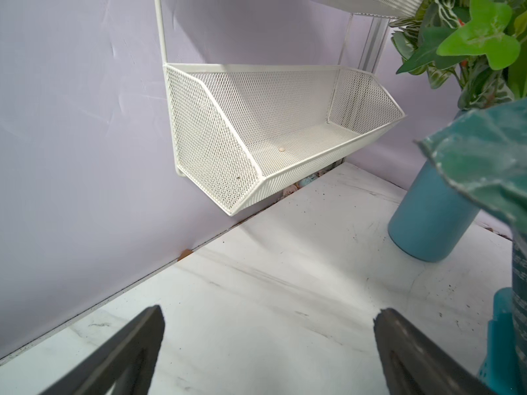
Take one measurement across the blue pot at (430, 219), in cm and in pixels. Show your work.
Physical size ≈ 10.2 cm
Opposite edges: (404, 197), (460, 237)
Size in the image = sqrt((460 - 404)^2 + (237 - 197)^2) = 69 px
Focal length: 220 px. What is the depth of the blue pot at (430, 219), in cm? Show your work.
Distance from the camera = focal length * physical size / size in the image = 220 * 10.2 / 69 = 32.5 cm
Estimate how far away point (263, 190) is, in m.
0.200
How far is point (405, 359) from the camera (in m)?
0.077
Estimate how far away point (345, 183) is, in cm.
53.7
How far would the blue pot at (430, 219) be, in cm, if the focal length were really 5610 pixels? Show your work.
Distance from the camera = focal length * physical size / size in the image = 5610 * 10.2 / 69 = 829.3 cm
